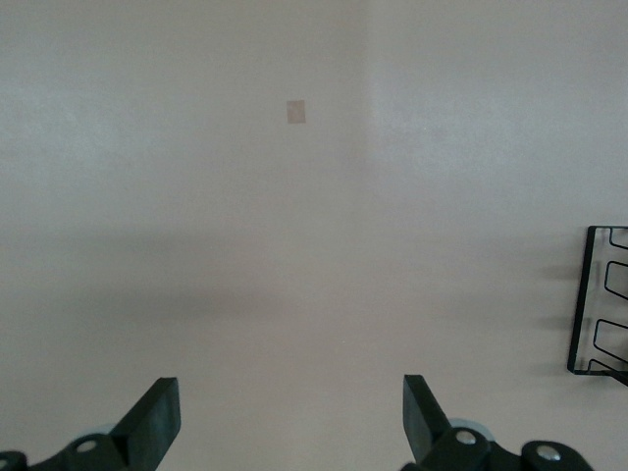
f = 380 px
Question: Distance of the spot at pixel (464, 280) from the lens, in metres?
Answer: 0.550 metres

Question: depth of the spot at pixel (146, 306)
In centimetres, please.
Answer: 54.1 centimetres

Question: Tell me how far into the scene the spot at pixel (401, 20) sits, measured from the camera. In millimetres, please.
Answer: 491 millimetres

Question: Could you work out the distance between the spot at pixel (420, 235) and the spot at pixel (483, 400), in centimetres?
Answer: 27.9 centimetres

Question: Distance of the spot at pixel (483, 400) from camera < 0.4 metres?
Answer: No

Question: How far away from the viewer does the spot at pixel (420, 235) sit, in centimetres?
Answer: 53.7 centimetres

